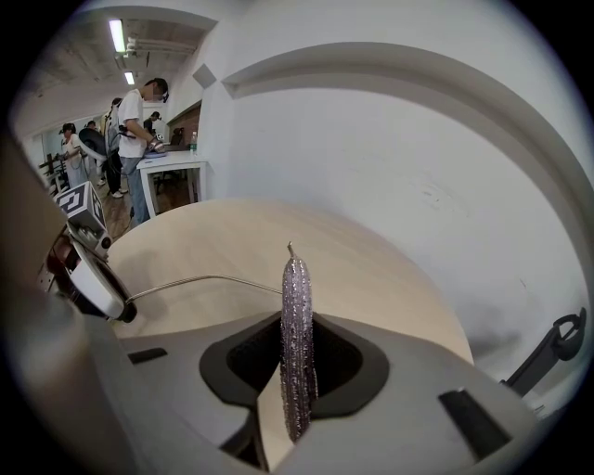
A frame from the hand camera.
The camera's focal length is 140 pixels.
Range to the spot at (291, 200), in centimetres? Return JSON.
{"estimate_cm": 85.7}

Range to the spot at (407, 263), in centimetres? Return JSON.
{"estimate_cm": 45.6}

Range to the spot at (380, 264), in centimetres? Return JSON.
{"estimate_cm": 40.7}

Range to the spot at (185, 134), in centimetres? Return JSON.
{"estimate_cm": 206.7}

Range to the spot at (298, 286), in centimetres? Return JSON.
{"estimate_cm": 9.4}

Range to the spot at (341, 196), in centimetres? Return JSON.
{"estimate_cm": 65.3}

